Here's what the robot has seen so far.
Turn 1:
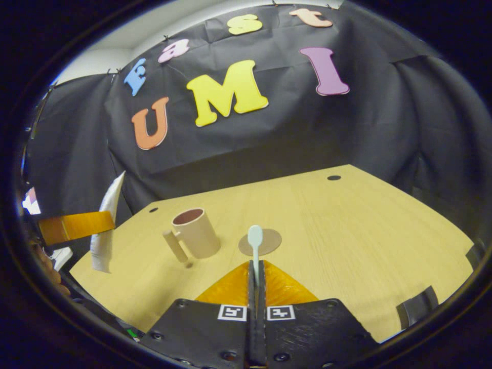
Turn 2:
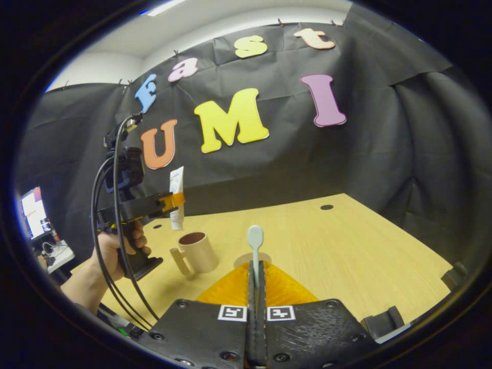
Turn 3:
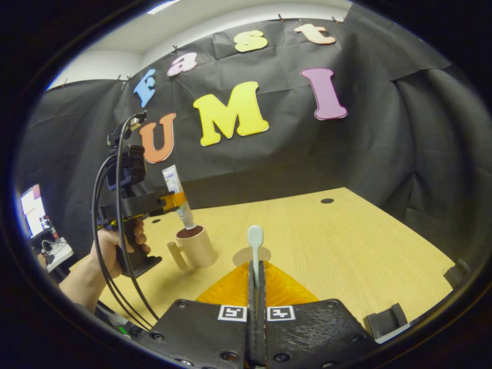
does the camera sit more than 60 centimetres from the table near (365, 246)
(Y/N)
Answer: N
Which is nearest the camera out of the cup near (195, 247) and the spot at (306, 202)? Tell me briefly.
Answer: It looks like the cup near (195, 247) is nearer.
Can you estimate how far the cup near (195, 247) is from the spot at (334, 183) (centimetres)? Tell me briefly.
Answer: About 63.5 centimetres apart.
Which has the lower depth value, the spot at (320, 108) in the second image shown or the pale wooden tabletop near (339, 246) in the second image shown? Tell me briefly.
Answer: The pale wooden tabletop near (339, 246) in the second image shown is in front.
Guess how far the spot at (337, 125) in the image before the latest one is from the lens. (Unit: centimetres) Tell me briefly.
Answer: Around 58.4 centimetres.
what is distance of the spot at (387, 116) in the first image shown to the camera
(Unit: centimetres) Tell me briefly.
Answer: That's 44.3 centimetres.
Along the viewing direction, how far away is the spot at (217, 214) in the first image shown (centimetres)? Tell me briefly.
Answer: Maybe 52.4 centimetres.
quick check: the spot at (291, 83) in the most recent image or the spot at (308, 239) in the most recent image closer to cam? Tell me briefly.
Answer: That would be the spot at (308, 239) in the most recent image.
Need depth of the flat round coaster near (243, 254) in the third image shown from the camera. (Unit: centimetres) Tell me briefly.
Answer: Its depth is about 36.2 centimetres.
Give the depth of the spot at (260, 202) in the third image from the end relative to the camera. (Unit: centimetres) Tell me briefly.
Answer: Looks like 52.6 centimetres.
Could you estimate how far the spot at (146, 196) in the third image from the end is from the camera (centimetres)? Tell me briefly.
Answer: It's roughly 94.5 centimetres from the lens.
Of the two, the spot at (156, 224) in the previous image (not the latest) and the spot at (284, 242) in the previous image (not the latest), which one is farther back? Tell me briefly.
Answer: The spot at (156, 224) in the previous image (not the latest).
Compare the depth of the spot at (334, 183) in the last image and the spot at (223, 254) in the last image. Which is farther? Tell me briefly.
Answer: The spot at (334, 183) in the last image is the farther one.
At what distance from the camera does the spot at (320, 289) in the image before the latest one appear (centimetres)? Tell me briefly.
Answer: Its depth is about 20.4 centimetres.
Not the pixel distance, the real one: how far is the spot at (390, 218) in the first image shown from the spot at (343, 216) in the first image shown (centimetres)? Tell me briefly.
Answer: That's roughly 11.3 centimetres.
